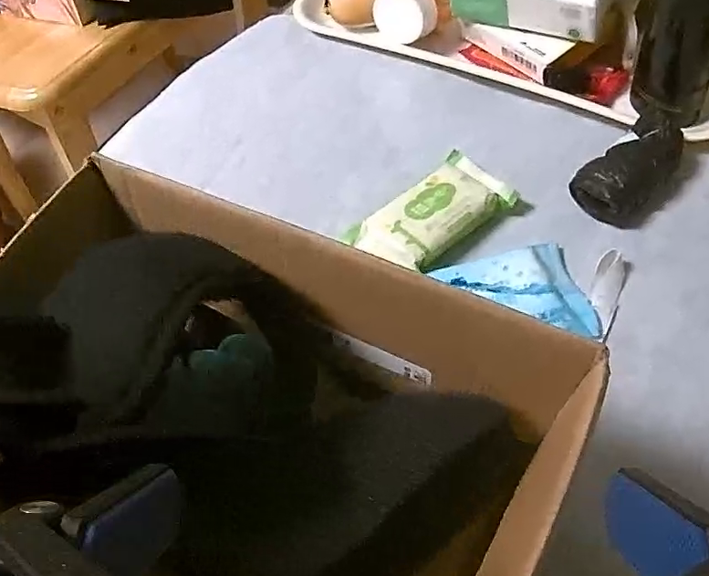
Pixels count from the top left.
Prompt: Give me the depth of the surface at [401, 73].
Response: 23.2 inches.

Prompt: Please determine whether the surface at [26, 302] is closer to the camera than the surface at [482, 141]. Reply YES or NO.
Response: YES.

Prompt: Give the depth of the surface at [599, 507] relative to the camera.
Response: 14.0 inches.

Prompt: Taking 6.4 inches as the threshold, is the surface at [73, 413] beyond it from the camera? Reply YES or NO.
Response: YES.

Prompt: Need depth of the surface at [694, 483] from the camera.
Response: 13.9 inches.

